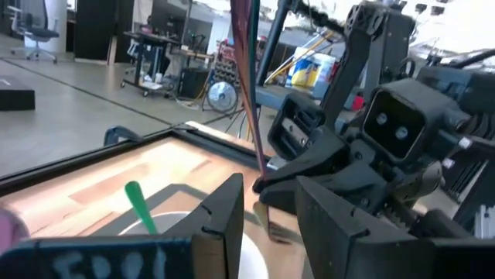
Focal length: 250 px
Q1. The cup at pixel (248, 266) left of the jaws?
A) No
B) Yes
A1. B

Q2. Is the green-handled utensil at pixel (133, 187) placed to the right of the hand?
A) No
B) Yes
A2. A

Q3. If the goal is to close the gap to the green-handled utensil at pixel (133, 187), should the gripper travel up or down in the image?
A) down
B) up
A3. A

